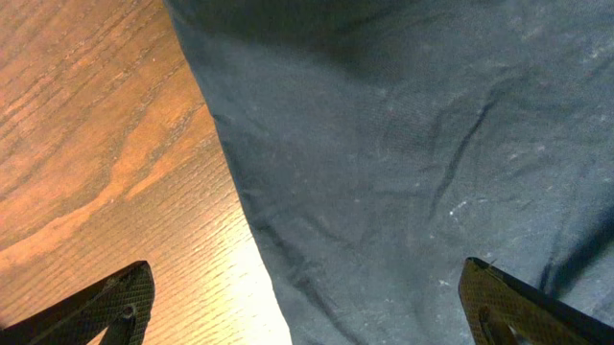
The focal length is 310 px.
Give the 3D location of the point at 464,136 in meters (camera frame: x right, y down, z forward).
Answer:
(0.086, -0.019, 0.166)

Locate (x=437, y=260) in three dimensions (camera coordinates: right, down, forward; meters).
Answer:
(0.086, 0.057, 0.199)

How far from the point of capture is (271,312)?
0.232 m

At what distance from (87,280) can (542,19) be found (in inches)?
12.63

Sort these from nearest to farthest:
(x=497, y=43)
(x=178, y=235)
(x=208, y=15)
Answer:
(x=497, y=43)
(x=208, y=15)
(x=178, y=235)

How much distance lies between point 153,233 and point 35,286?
0.106 metres

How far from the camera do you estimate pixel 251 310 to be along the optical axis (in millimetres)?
232

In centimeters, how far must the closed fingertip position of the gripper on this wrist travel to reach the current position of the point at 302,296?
14.4

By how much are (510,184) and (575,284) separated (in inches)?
3.00

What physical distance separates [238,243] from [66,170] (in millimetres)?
125

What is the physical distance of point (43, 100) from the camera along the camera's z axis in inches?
7.68

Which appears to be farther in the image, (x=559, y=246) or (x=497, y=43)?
(x=559, y=246)

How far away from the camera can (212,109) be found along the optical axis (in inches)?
7.58

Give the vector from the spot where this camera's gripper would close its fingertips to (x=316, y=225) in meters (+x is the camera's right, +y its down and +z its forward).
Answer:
(0.008, 0.002, 0.116)

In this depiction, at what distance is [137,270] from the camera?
0.290 feet

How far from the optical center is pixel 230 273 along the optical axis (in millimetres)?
224

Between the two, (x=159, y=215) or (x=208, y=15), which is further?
(x=159, y=215)

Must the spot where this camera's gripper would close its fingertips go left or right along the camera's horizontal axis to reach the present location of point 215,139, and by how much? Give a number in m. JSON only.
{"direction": "left", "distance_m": 0.057}

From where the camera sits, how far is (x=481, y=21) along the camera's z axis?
0.479 feet

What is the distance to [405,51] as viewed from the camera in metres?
0.159

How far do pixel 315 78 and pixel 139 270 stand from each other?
0.131 m

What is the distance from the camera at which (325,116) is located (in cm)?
18.3

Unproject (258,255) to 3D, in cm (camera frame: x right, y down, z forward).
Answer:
(-3.2, 5.9, 22.0)

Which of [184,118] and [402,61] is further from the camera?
[184,118]

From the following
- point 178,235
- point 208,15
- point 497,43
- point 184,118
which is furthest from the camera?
point 178,235

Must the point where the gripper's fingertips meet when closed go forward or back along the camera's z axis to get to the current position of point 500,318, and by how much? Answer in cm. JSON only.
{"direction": "back", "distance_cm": 2.1}

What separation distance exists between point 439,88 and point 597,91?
70mm
